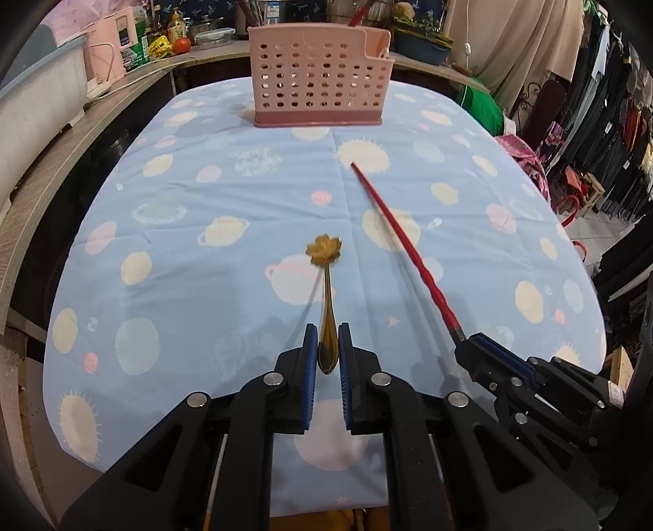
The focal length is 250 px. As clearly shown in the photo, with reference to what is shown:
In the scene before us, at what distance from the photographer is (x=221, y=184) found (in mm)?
233

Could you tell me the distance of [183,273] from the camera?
0.584ft

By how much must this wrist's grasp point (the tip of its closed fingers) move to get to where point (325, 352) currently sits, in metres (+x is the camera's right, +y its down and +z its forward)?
(-0.001, 0.022, 0.026)

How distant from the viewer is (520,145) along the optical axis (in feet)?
2.697

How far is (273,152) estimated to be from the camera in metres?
0.265

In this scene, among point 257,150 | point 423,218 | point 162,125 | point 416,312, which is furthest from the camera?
point 162,125

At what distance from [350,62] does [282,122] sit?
12.4cm

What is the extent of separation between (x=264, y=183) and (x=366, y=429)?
0.749 feet

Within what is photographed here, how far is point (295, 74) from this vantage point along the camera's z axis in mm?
244

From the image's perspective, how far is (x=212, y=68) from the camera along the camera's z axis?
0.568 meters

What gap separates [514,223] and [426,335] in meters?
0.202

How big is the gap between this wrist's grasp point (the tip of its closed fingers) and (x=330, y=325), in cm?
3.8

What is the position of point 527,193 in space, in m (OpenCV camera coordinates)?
(0.314, -0.112, 0.290)

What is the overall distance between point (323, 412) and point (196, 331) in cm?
10.2

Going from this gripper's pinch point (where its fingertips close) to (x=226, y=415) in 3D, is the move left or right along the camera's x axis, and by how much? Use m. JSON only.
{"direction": "left", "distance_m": 0.032}

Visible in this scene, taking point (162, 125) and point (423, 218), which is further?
point (162, 125)

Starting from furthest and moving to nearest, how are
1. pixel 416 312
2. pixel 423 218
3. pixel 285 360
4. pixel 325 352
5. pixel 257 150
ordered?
1. pixel 257 150
2. pixel 423 218
3. pixel 416 312
4. pixel 325 352
5. pixel 285 360

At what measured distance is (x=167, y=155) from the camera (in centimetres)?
26.0

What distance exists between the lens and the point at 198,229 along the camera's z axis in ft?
0.660

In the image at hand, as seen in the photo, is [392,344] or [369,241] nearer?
[392,344]

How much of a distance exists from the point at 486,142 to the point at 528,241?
244 mm

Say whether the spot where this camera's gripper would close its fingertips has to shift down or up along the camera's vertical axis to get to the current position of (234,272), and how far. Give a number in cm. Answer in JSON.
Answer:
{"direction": "up", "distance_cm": 2.9}

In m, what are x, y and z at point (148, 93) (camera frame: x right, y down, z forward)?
(-0.495, -0.476, 0.437)

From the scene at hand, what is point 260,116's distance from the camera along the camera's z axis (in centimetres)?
29.0

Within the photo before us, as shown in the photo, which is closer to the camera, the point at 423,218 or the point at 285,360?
the point at 285,360

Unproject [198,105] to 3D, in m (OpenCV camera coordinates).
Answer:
(-0.236, -0.291, 0.347)

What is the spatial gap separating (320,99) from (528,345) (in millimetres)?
366
